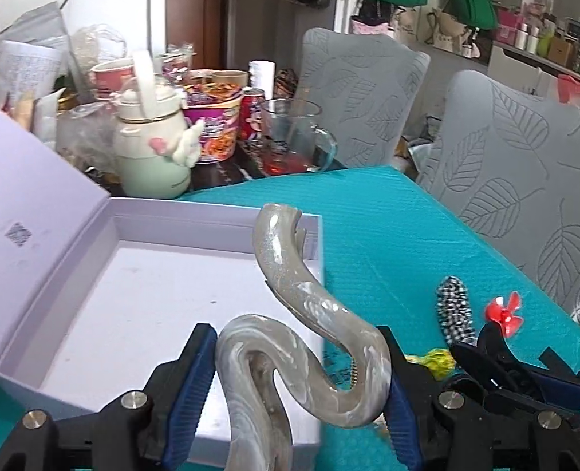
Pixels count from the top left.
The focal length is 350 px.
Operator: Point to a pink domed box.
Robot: I don't see the pink domed box anywhere in the frame.
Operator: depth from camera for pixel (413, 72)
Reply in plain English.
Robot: It's 26.2 in away.
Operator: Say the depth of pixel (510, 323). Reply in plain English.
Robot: Pixel (510, 323) sits about 11.2 in away.
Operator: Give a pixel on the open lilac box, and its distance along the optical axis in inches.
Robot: (153, 311), 11.4 in
